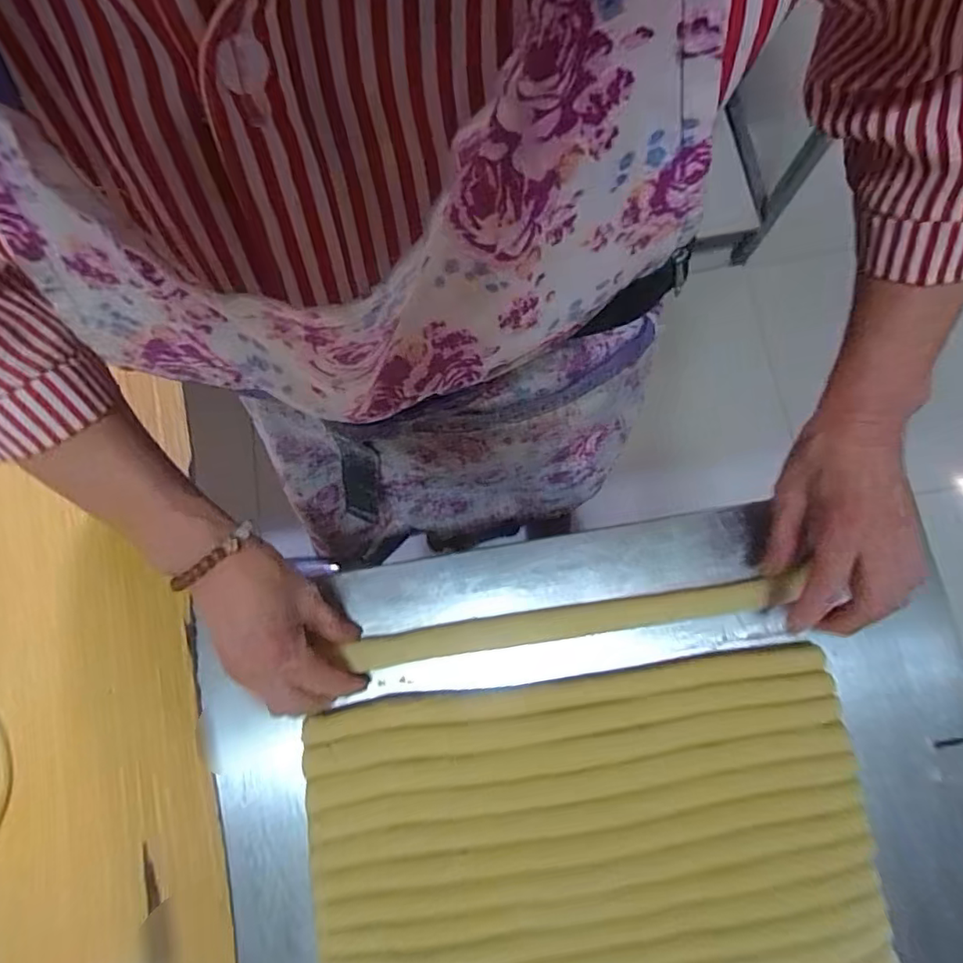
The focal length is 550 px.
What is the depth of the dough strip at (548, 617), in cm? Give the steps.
Endpoints: (344, 656), (802, 584)
Physical span ≈ 34.2 cm
Span in the image = √((802 - 344)² + (656 - 584)²) = 464 px
Distance = focal length × physical span / span in the image = 550 × 34.2 / 464 = 40.5 cm
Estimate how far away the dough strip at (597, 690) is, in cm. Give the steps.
Endpoints: (304, 730), (822, 654)
Physical span ≈ 37.2 cm
Span in the image = √((822 - 304)² + (730 - 654)²) = 524 px
Distance = focal length × physical span / span in the image = 550 × 37.2 / 524 = 39.0 cm
